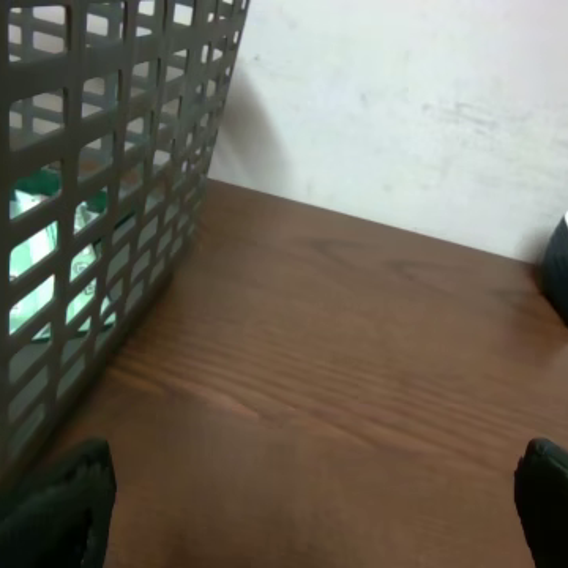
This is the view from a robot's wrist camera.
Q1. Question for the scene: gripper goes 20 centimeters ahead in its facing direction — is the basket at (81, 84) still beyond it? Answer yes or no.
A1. no

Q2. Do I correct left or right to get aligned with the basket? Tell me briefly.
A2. I'm going with left.

